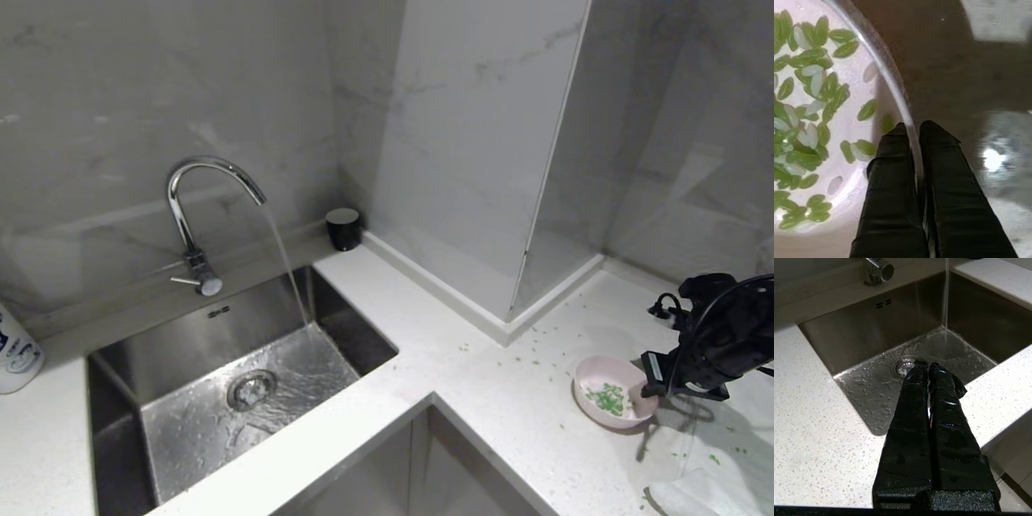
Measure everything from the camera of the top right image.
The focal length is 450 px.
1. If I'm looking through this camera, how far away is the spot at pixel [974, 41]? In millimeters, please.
It's about 137 millimeters away.
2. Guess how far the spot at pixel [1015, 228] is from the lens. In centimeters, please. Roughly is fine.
I'd say 16 centimeters.
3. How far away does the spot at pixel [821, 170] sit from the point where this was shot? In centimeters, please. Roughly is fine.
Roughly 16 centimeters.
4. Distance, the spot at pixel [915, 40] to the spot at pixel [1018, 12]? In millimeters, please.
Approximately 31 millimeters.
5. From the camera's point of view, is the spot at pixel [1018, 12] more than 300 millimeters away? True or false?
False
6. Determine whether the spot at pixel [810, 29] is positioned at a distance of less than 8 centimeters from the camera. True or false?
False
